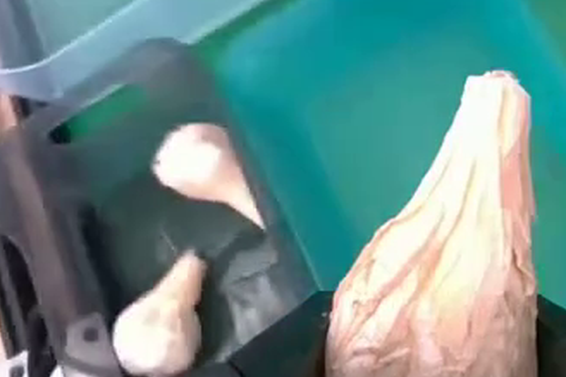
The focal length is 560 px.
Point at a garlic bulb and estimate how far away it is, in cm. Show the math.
Location: (198, 169)
Opposite edges: (205, 200), (230, 141)
Size in the image = sqrt((230 - 205)^2 + (200 - 141)^2) = 64 px
Actual size: about 3.4 cm
Depth = focal length * actual size / size in the image = 560 * 3.4 / 64 = 29.8 cm
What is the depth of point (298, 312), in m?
0.096
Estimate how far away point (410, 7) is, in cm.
30.3
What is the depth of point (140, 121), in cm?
30.5
